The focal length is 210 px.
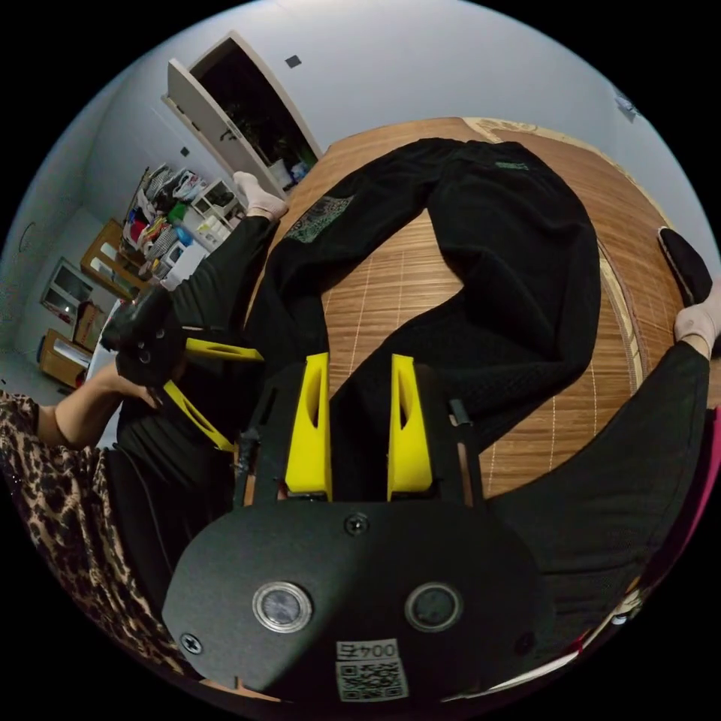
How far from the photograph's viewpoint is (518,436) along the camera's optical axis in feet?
0.604

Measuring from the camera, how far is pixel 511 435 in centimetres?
18.8

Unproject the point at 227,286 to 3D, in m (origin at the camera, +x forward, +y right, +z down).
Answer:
(0.418, -0.321, -0.190)

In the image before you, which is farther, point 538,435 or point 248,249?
point 248,249

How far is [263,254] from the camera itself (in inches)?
19.14

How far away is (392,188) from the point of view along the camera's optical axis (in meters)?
0.378

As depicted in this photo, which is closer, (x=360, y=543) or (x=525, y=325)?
(x=360, y=543)

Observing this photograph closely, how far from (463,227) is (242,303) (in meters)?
0.494

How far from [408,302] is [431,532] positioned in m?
0.286

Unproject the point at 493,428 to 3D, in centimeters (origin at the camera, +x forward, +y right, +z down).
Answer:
(19.6, 14.3, 6.8)

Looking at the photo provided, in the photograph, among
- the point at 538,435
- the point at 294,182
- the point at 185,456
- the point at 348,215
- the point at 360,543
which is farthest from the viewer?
the point at 294,182

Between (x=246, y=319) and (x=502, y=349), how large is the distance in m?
0.479

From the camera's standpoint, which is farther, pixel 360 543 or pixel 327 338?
pixel 327 338

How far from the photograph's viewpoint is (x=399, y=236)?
344mm

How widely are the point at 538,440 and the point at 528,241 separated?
0.300m

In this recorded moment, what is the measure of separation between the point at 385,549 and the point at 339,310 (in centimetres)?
32.3

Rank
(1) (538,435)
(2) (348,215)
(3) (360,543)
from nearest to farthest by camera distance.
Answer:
(3) (360,543), (1) (538,435), (2) (348,215)

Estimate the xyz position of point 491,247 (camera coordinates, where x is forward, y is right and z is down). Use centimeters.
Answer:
(26.1, 20.3, -18.7)

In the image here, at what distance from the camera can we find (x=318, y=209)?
18.06 inches

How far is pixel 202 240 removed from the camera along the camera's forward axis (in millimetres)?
1830

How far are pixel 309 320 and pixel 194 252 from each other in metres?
2.764

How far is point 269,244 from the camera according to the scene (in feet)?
1.670

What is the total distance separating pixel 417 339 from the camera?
0.259m
